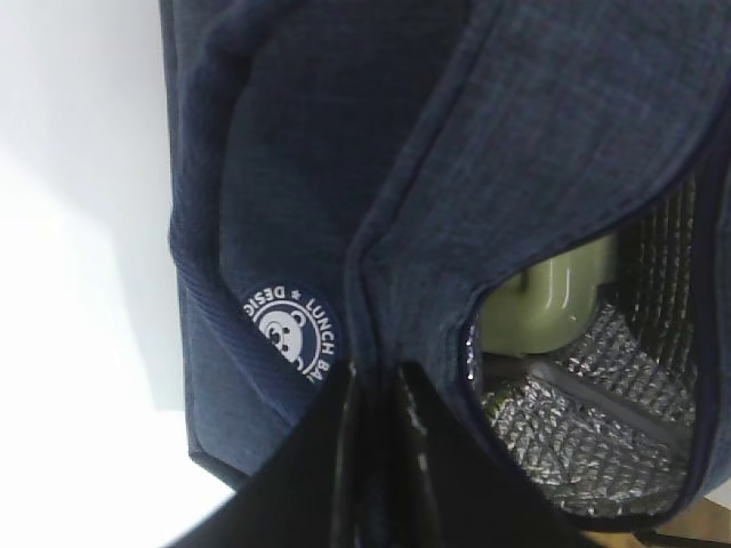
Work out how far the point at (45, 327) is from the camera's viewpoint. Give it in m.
About 0.187 meters from the camera.
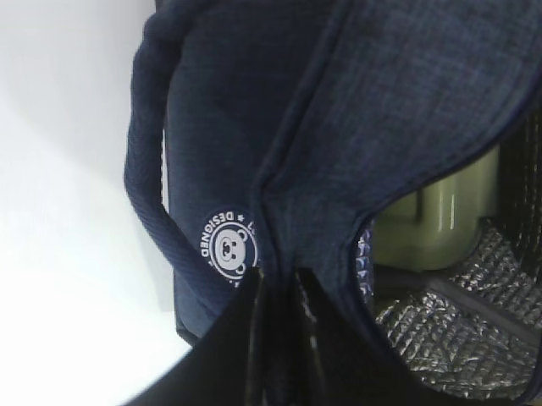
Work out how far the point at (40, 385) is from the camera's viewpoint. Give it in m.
About 0.198 meters from the camera.
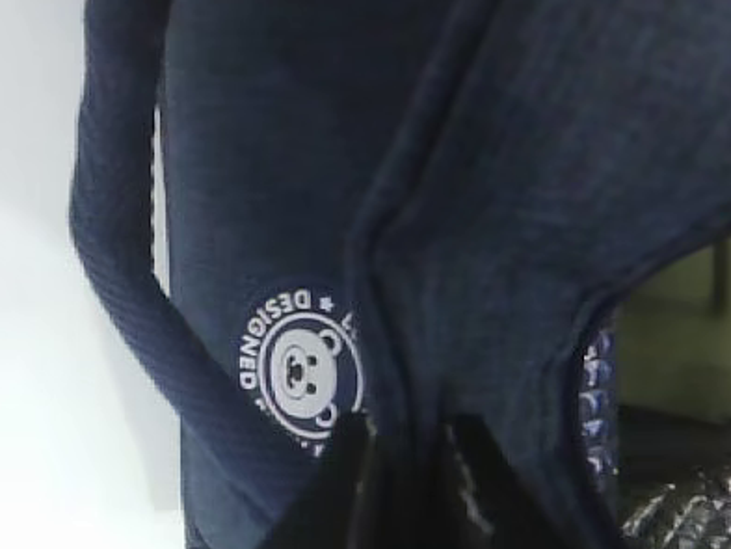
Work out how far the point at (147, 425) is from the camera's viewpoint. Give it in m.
About 0.209 meters from the camera.
